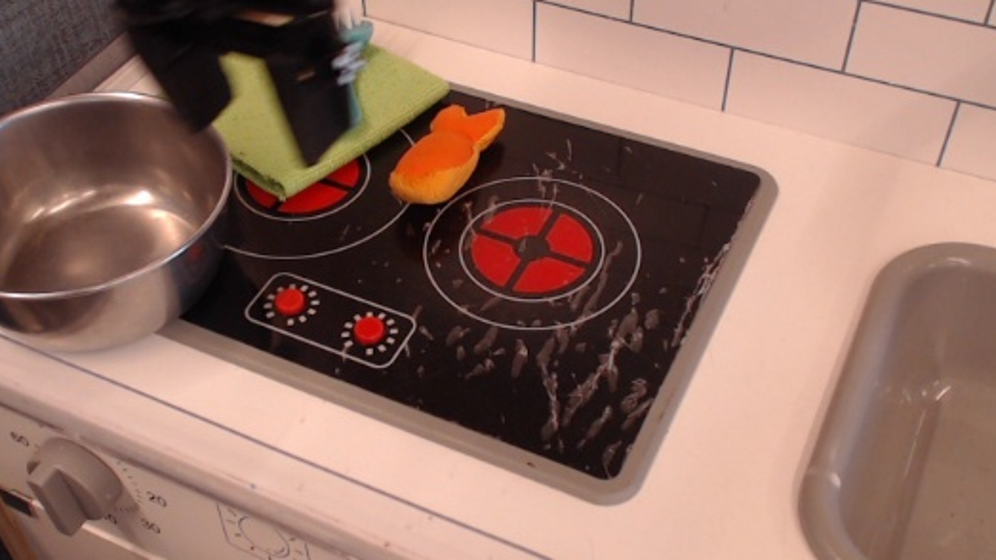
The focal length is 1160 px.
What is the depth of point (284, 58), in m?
0.37
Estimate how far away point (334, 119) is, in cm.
41.4
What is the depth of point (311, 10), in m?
0.36
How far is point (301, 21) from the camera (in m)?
0.38
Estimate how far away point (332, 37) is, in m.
0.37
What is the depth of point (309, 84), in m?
0.38
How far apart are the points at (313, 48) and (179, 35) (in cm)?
6.3
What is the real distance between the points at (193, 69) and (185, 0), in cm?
5.4
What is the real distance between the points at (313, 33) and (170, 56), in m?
0.07
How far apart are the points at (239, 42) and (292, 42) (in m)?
0.03
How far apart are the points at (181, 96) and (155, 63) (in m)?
0.02
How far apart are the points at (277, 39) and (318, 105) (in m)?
0.03
